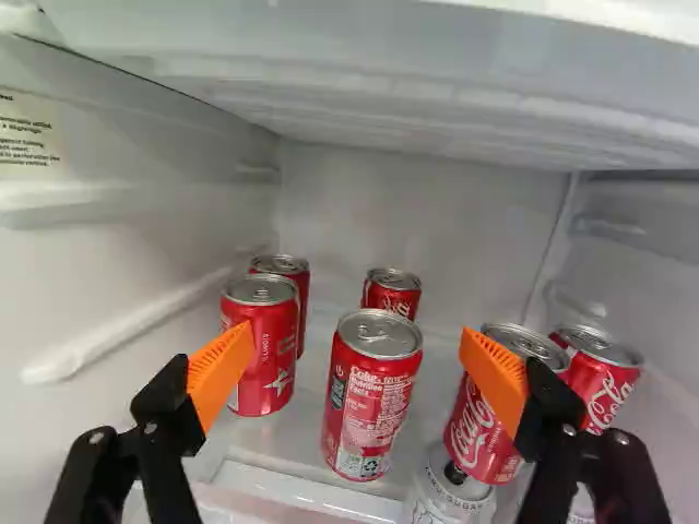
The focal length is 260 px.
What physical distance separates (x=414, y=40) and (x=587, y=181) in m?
0.349

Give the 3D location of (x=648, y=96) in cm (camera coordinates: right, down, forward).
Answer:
(8.6, -5.3, 7.3)

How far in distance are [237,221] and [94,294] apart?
0.144 metres

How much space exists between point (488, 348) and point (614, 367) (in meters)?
0.097

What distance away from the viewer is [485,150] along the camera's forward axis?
22.1 centimetres

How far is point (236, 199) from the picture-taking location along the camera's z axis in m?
0.266

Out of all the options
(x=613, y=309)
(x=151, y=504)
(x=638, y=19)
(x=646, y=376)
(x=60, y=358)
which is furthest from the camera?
(x=613, y=309)

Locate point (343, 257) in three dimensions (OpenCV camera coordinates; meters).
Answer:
(-0.023, -0.024, 0.372)

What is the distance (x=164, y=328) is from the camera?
202 mm

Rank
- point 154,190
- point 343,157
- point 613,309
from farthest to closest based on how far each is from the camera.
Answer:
1. point 343,157
2. point 613,309
3. point 154,190

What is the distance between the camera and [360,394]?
14.9 centimetres

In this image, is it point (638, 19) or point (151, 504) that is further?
point (151, 504)

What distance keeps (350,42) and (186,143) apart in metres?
0.176

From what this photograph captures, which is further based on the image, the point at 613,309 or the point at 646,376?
the point at 613,309

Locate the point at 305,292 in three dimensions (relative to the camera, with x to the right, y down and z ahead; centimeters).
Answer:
(-5.1, 1.7, 24.5)

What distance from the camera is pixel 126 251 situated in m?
0.163

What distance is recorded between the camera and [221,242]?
0.254 metres

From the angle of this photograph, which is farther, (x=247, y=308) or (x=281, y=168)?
(x=281, y=168)

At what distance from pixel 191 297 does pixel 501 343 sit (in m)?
0.245

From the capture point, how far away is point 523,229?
0.330m

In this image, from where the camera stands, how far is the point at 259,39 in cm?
7.9

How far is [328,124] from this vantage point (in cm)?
20.3

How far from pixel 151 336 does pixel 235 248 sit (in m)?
0.116
